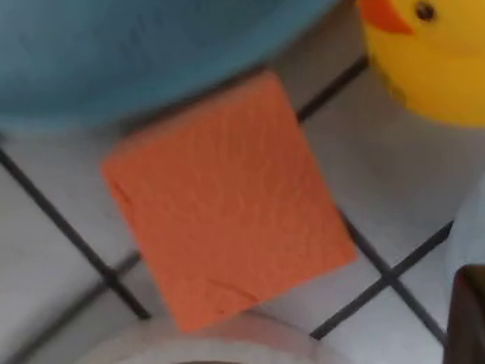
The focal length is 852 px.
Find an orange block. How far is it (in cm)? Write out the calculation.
Location: (230, 194)
Edges: (137, 243), (315, 161)
Size in the image = sqrt((315 - 137)^2 + (243 - 161)^2) = 196 px
Actual size: about 3.8 cm
Depth = focal length * actual size / size in the image = 852 * 3.8 / 196 = 16.5 cm
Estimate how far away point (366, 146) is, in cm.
20.0
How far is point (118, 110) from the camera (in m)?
0.167
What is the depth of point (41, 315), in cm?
20.6
